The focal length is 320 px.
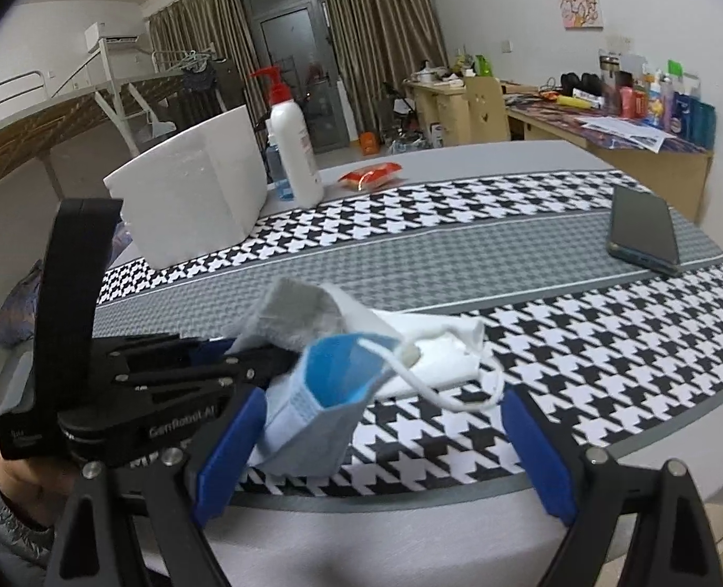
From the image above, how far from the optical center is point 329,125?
354.6 centimetres

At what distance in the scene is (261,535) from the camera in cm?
12.2

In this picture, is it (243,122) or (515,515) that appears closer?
(515,515)

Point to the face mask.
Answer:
(325, 389)

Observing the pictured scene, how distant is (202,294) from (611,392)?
0.36 metres

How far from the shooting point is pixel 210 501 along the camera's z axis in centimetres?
6.4

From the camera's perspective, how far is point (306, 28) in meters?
2.76

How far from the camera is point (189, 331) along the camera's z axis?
0.27 meters

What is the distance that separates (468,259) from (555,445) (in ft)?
0.65

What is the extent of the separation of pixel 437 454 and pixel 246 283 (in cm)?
23.9

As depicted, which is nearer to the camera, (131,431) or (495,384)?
(131,431)

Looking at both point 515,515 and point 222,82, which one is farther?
point 222,82

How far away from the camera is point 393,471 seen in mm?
139

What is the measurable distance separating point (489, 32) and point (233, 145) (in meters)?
2.40

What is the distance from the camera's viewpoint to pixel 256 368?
0.550ft

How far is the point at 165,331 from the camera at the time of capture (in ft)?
0.91

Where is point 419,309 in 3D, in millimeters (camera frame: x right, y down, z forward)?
(40, 11, 223)

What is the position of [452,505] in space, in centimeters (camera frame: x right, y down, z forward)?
(4.0, 9.6, 11.9)
